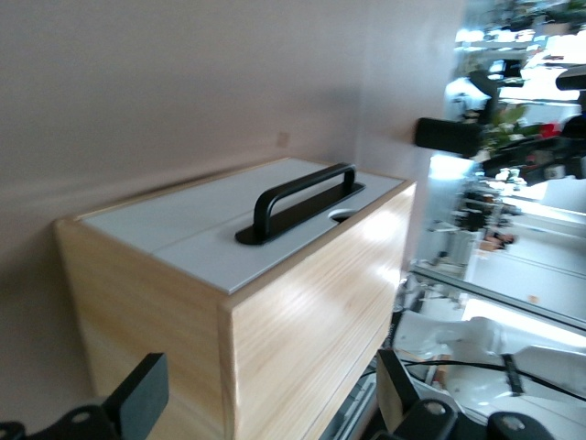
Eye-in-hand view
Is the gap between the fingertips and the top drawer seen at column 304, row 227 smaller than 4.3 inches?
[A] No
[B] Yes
A
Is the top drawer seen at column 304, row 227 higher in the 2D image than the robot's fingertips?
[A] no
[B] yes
B
